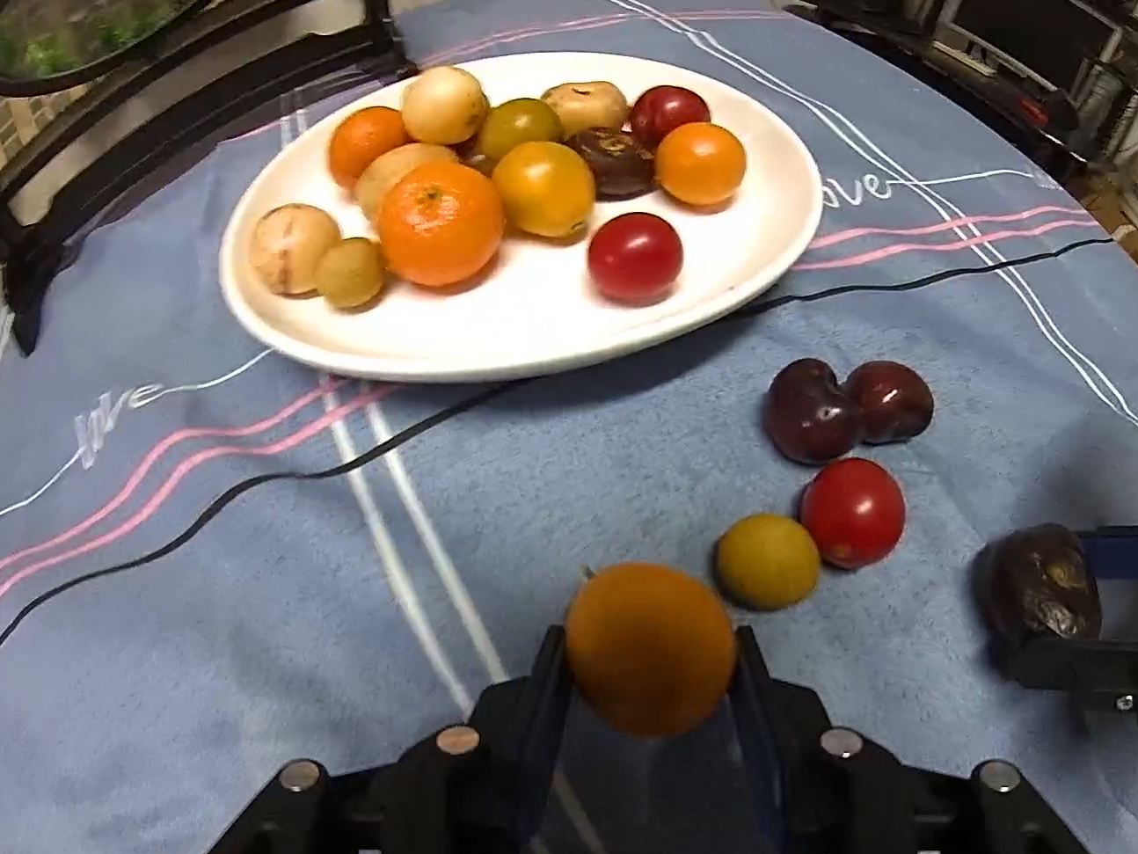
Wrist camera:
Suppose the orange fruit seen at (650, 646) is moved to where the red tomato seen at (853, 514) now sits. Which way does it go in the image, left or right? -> right
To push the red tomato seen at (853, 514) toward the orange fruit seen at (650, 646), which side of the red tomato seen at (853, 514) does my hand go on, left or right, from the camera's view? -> right
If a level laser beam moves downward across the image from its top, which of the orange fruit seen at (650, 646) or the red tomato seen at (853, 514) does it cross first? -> the red tomato
